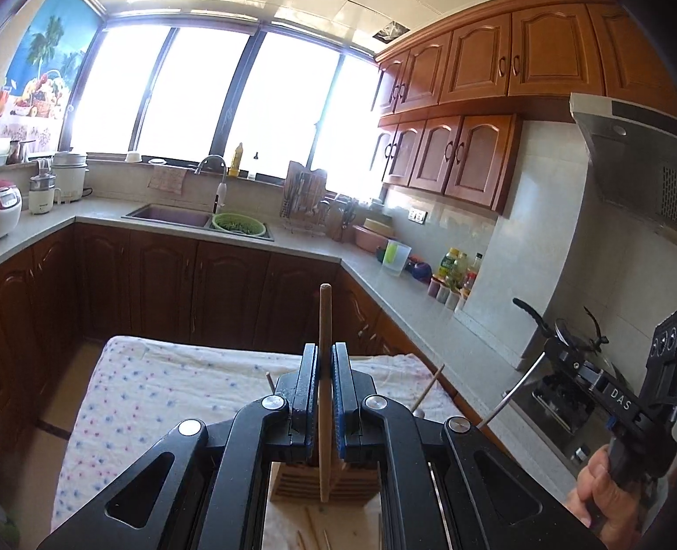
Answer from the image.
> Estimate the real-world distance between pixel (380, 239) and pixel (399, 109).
0.81 meters
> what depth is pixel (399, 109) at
1.34 meters
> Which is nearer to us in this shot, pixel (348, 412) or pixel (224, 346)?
pixel (348, 412)
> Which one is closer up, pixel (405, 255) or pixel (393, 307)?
pixel (393, 307)
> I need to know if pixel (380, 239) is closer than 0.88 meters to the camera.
no
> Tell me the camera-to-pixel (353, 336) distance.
1.14 meters
